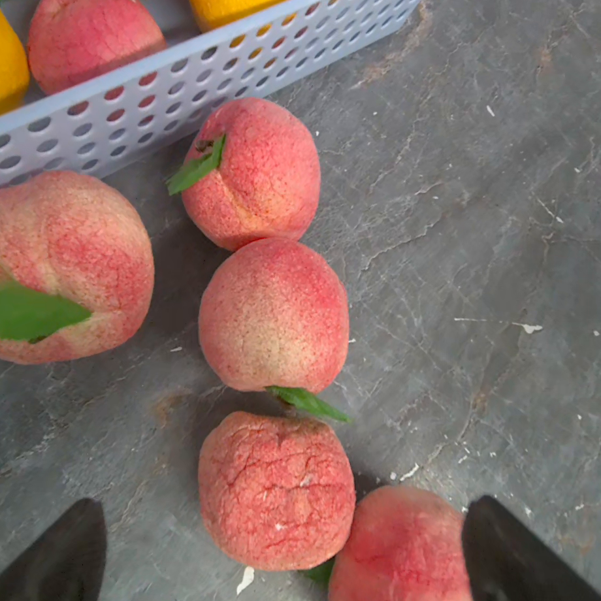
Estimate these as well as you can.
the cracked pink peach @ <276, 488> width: 66 mm
